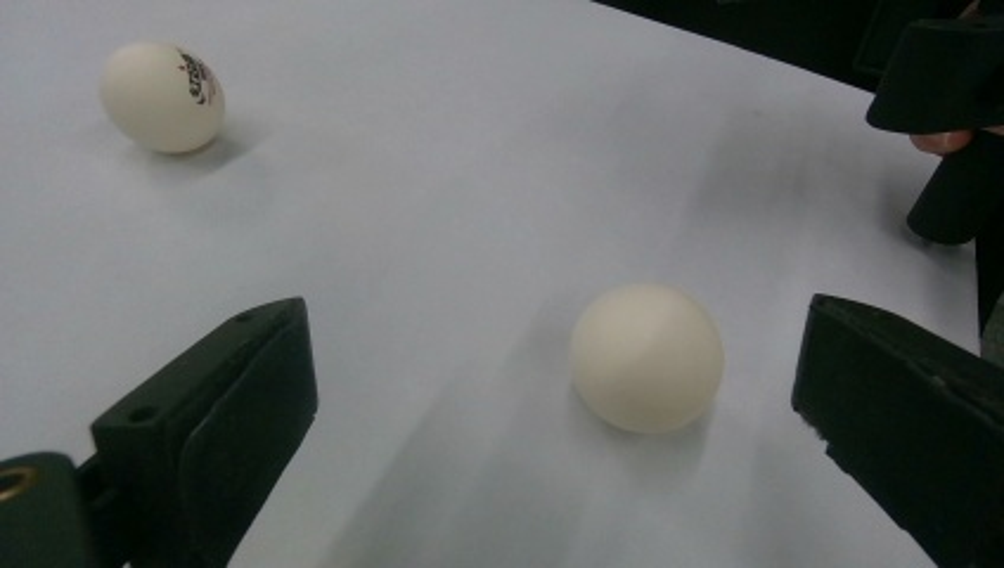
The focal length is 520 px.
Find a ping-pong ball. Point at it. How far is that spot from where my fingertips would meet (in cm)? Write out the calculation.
Where the fingertips would meet: pixel (546, 318), depth ≈ 11.4 cm
Ping-pong ball: pixel (162, 93), depth ≈ 18.0 cm
Ahead = object depth - fingertip depth = 18.0 - 11.4 = 6.6 cm
Right of the fingertips ≈ -13.0 cm
Down from the fingertips ≈ -7.5 cm
Distance = √(ahead² + right² + down²) = √(6.6² + (-13.0)² + (-7.5)²) = 16.4 cm
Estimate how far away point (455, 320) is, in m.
0.166
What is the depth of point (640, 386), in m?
0.123
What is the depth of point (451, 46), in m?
0.300
